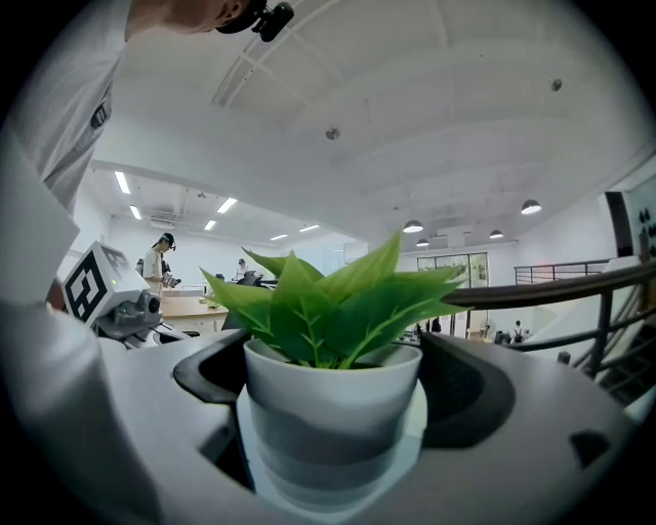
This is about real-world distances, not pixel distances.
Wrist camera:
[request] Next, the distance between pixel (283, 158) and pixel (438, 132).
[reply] 2.89 m
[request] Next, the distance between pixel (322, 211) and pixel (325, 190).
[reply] 0.51 m
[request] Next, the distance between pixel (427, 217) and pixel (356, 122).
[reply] 4.74 m
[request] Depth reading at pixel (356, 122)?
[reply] 2.11 m
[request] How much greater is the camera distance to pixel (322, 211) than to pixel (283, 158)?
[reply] 0.94 m
